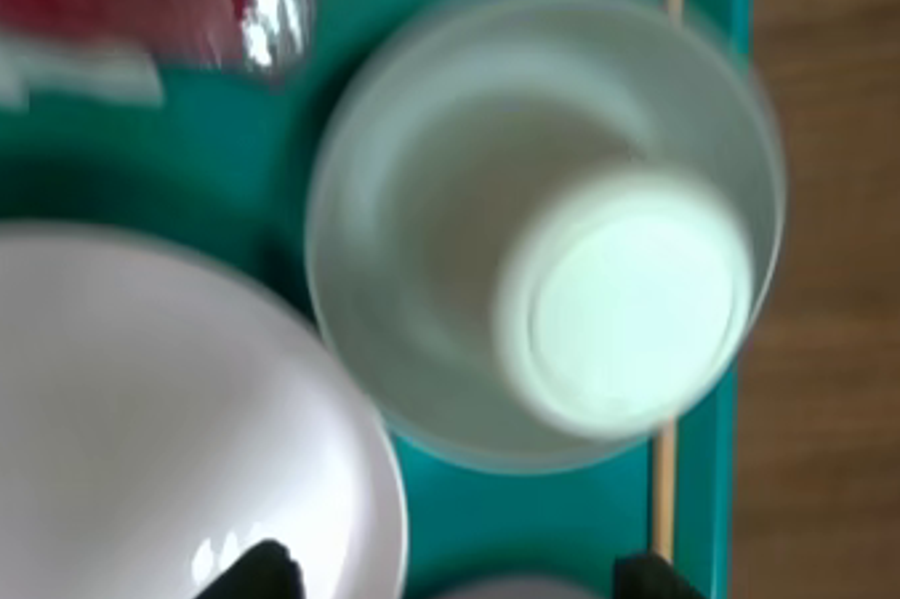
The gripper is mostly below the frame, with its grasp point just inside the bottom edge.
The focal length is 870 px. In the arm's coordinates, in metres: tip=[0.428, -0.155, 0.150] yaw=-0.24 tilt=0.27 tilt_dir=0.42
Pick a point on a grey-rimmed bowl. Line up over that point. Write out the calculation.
Grey-rimmed bowl: at (403, 224)
Where the gripper would land: (350, 288)
Gap right in the picture ≈ 0.012 m
Gap up in the picture ≈ 0.013 m
Picture right, in the arm's axes = (cos(yaw), sin(yaw)) = (cos(-0.24), sin(-0.24)) = (0.971, -0.238)
Picture up, in the arm's axes = (-sin(yaw), cos(yaw)) = (0.238, 0.971)
Move = gap right × picture right + gap up × picture up = 0.012 × (0.971, -0.238) + 0.013 × (0.238, 0.971) = (0.015, 0.010) m
Goal = tip + move = (0.428, -0.155) + (0.015, 0.010) = (0.443, -0.145) m
Length of the move = √(0.015² + 0.010²) = 0.018 m
Lined up before moving (within 0.02 m)? 0.018 < 0.02, so yes
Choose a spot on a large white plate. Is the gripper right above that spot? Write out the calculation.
Large white plate: at (3, 491)
Where the gripper would land: (350, 288)
Gap right in the picture ≈ -0.094 m
Gap up in the picture ≈ -0.067 m
Picture right, in the arm's axes = (cos(yaw), sin(yaw)) = (cos(-0.24), sin(-0.24)) = (0.971, -0.238)
Picture up, in the arm's axes = (-sin(yaw), cos(yaw)) = (0.238, 0.971)
Move = gap right × picture right + gap up × picture up = -0.094 × (0.971, -0.238) + (-0.067) × (0.238, 0.971) = (-0.107, -0.043) m
Goal = tip + move = (0.428, -0.155) + (-0.107, -0.043) = (0.321, -0.198) m
Length of the move = √((-0.107)² + (-0.043)²) = 0.115 m
Lined up (within 0.02 m)? 0.115 ≥ 0.02, so no
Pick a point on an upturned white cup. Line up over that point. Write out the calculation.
Upturned white cup: at (629, 304)
Where the gripper would land: (350, 288)
Gap right in the picture ≈ 0.050 m
Gap up in the picture ≈ 0.007 m
Picture right, in the arm's axes = (cos(yaw), sin(yaw)) = (cos(-0.24), sin(-0.24)) = (0.971, -0.238)
Picture up, in the arm's axes = (-sin(yaw), cos(yaw)) = (0.238, 0.971)
Move = gap right × picture right + gap up × picture up = 0.050 × (0.971, -0.238) + 0.007 × (0.238, 0.971) = (0.050, -0.005) m
Goal = tip + move = (0.428, -0.155) + (0.050, -0.005) = (0.478, -0.160) m
Length of the move = √(0.050² + (-0.005)²) = 0.050 m
Lined up before moving (within 0.02 m)? 0.050 ≥ 0.02, so no
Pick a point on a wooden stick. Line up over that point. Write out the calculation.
Wooden stick: at (661, 477)
Where the gripper would land: (350, 288)
Gap right in the picture ≈ 0.104 m
Gap up in the picture ≈ -0.086 m
Picture right, in the arm's axes = (cos(yaw), sin(yaw)) = (cos(-0.24), sin(-0.24)) = (0.971, -0.238)
Picture up, in the arm's axes = (-sin(yaw), cos(yaw)) = (0.238, 0.971)
Move = gap right × picture right + gap up × picture up = 0.104 × (0.971, -0.238) + (-0.086) × (0.238, 0.971) = (0.081, -0.108) m
Goal = tip + move = (0.428, -0.155) + (0.081, -0.108) = (0.509, -0.263) m
Length of the move = √(0.081² + (-0.108)²) = 0.135 m
Lined up before moving (within 0.02 m)? 0.135 ≥ 0.02, so no
